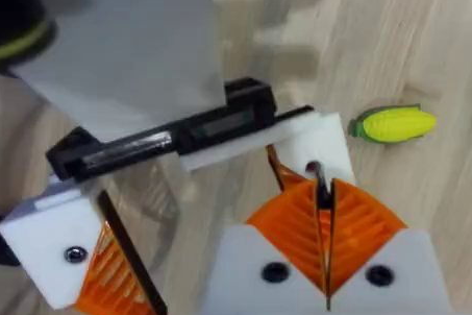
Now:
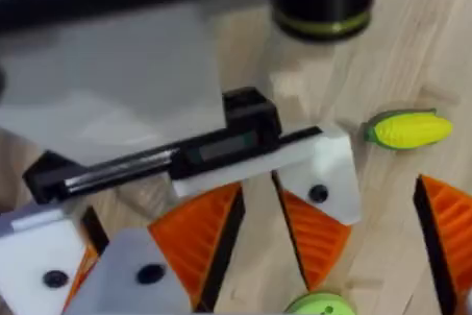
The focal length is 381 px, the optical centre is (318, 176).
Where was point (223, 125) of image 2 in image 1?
[224, 103]
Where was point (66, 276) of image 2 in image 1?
[85, 252]
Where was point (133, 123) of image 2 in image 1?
[147, 97]
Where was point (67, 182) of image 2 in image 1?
[85, 159]
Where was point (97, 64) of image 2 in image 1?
[124, 33]
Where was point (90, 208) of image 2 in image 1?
[103, 190]
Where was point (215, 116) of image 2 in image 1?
[216, 93]
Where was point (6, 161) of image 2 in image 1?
[13, 166]
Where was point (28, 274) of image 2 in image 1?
[50, 250]
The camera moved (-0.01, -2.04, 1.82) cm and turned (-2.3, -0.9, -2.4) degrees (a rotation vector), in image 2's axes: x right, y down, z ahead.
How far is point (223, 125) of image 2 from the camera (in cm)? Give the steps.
In image 1: (224, 103)
Lens distortion: small
With the camera's turn undone = (224, 103) rotated by (2.3, 0.9, 2.4) degrees = (233, 84)
Shift in y = 84 - 125 = -41 px
Pixels from centre = 84 - 176 = -92 px
Depth = (focal length × move down - pixels from centre × move ahead) / shift = (381 × (-2.04) - (-92) × 1.82) / (-41) = (-777.24 - (-167.44)) / (-41) = -609.8 / (-41) = 14.9 cm
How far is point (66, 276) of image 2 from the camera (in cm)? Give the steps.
In image 1: (85, 252)
Lens distortion: small
With the camera's turn undone = (85, 252) rotated by (2.3, 0.9, 2.4) degrees = (92, 226)
Shift in y = 226 - 276 = -50 px
Pixels from centre = 226 - 176 = 50 px
Depth = (focal length × move down - pixels from centre × move ahead) / shift = (381 × (-2.04) - 50 × 1.82) / (-50) = (-777.24 - 91) / (-50) = -868.24 / (-50) = 17.4 cm
